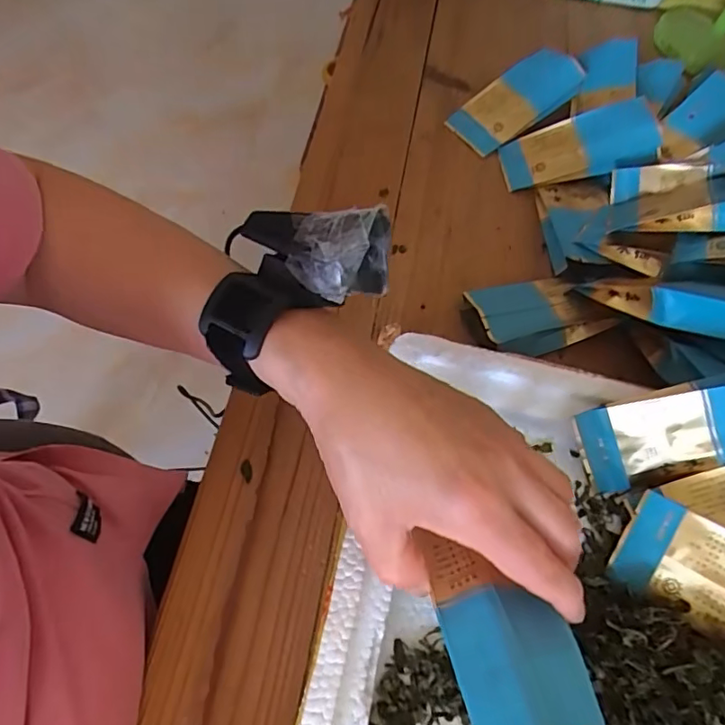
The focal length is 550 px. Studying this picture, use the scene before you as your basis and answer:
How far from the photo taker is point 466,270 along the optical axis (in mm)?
445

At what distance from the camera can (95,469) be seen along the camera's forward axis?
1.281 ft

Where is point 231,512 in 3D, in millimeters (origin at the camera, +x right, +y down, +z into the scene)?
(-80, 91, 332)

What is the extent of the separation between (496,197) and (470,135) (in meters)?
0.073

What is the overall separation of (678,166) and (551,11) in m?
0.346

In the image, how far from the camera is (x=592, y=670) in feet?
0.880

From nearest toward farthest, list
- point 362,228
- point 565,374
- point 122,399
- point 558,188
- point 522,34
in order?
point 362,228
point 565,374
point 558,188
point 522,34
point 122,399

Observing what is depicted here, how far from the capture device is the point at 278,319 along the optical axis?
23.9 cm

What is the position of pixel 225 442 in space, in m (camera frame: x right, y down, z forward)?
(-0.089, 0.051, 0.353)

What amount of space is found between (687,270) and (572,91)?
0.242 m

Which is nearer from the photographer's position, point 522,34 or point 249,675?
point 249,675

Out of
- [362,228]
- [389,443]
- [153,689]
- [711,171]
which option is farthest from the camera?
[711,171]

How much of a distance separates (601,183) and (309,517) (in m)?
0.377

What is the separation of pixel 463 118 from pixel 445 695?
467 millimetres

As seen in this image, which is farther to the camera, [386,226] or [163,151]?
[163,151]

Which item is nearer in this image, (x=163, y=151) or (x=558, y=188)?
(x=558, y=188)

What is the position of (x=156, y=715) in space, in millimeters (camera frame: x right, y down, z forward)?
(-105, 180, 278)

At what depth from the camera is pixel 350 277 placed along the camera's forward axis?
24.3cm

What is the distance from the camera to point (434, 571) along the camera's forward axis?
257 mm

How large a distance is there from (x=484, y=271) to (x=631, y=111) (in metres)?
0.191

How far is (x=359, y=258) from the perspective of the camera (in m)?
0.243

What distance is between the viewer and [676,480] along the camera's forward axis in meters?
0.315

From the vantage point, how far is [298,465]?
347mm
